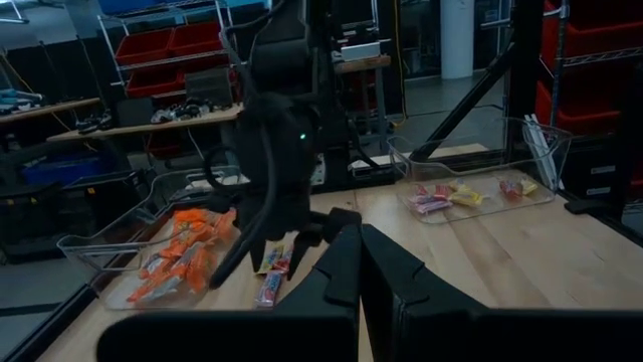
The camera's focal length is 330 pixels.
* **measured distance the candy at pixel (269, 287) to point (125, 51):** 3.73 metres.
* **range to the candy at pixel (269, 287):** 0.41 metres.
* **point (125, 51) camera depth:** 3.25 metres.
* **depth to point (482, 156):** 0.69 metres.
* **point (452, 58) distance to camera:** 4.57 metres.
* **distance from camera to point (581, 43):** 1.24 metres.
